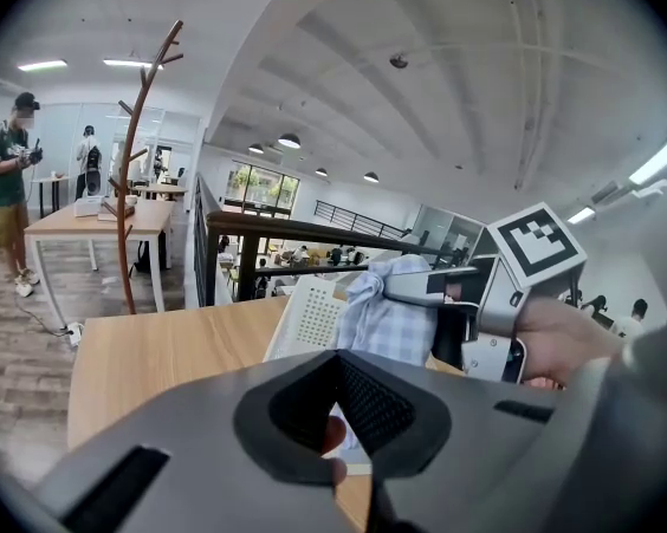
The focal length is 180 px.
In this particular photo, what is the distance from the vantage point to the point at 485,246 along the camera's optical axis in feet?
15.265

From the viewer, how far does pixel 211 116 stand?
2260mm

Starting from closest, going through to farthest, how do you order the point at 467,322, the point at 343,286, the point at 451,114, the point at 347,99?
the point at 467,322
the point at 343,286
the point at 451,114
the point at 347,99

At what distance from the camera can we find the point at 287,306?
285 mm

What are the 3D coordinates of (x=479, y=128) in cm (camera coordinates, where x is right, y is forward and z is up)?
(298.3, 244.7, 283.1)

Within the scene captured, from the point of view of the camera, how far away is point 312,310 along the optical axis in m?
0.449

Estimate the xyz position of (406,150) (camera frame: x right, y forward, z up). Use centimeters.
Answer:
(232.5, 487.1, 371.8)

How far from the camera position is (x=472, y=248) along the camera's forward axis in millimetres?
4832

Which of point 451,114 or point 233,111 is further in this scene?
point 233,111

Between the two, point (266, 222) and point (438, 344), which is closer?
point (438, 344)

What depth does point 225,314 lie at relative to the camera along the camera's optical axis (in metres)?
0.488

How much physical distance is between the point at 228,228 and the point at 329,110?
5005mm

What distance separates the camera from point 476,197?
4369 mm

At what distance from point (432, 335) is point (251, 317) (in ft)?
1.682

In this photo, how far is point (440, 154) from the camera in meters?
4.195

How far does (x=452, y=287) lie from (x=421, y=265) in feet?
0.199

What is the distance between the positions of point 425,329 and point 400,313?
0.031 meters

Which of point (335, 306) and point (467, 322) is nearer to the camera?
point (467, 322)

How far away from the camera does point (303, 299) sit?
0.439 metres

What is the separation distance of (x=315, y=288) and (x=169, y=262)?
7.498 feet

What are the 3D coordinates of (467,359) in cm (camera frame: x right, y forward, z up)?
(10.9, 11.6, -7.7)

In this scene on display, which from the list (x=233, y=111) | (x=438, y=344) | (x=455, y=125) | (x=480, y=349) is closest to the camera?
(x=480, y=349)

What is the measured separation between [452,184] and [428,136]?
184.4cm
